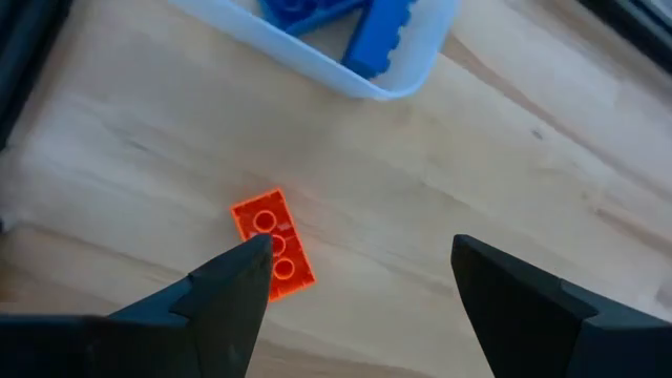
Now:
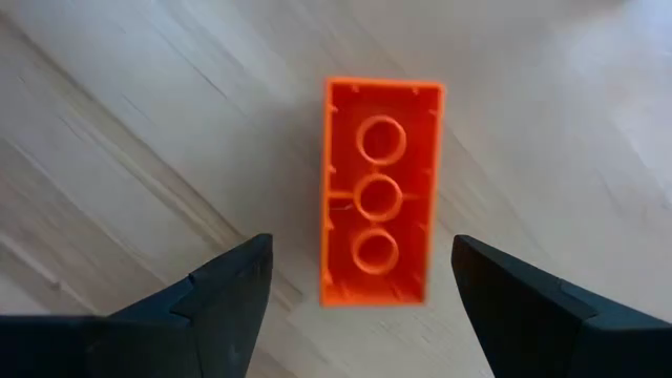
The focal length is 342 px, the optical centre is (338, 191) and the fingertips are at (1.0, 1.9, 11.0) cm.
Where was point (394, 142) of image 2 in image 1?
[270, 219]
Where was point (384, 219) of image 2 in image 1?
[281, 254]
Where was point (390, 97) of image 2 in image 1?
[260, 201]
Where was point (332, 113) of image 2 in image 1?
[238, 218]
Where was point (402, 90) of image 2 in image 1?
[264, 198]
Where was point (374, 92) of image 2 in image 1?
[252, 204]
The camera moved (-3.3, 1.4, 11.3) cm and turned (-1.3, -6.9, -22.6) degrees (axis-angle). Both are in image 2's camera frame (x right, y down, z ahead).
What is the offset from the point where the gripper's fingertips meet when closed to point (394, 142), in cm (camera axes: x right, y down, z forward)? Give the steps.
Same point in image 1: (270, 219)
Lens distortion: small
Without the rotation = (270, 219) rotated by (1.3, 6.9, 22.6) degrees = (307, 191)
Disparity in x = 307 - 394 = -87 px
Pixels from centre = 307 - 338 = -31 px
Depth = (focal length × move right - pixels from centre × move ahead) / disparity = (342 × (-3.3) - (-31) × 11.3) / (-87) = (-1128.6 - (-350.3)) / (-87) = -778.3 / (-87) = 8.9 cm
Right of the camera = (x - centre x) × depth / focal length = (394 - 338) × 8.9 / 342 = 1.5 cm
Down from the camera = (y - centre y) × depth / focal length = (142 - 191) × 8.9 / 342 = -1.3 cm
Offset = (right, down, depth) - fingertips = (1.5, -1.3, 8.9) - (1.0, 1.9, 11.0) = (0.5, -3.2, -2.1) cm
Between the fingers? no
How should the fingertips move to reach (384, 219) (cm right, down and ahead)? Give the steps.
Same point in image 1: (281, 254)
Lens distortion: small
Without the rotation = (281, 254) rotated by (1.3, 6.9, 22.6) degrees = (304, 227)
Disparity in x = 304 - 384 = -80 px
Pixels from centre = 304 - 338 = -34 px
Depth = (focal length × move right - pixels from centre × move ahead) / disparity = (342 × (-3.3) - (-34) × 11.3) / (-80) = (-1128.6 - (-384.2)) / (-80) = -744.4 / (-80) = 9.3 cm
Right of the camera = (x - centre x) × depth / focal length = (384 - 338) × 9.3 / 342 = 1.3 cm
Down from the camera = (y - centre y) × depth / focal length = (219 - 191) × 9.3 / 342 = 0.8 cm
Offset = (right, down, depth) - fingertips = (1.3, 0.8, 9.3) - (1.0, 1.9, 11.0) = (0.3, -1.1, -1.7) cm
Between the fingers? maybe
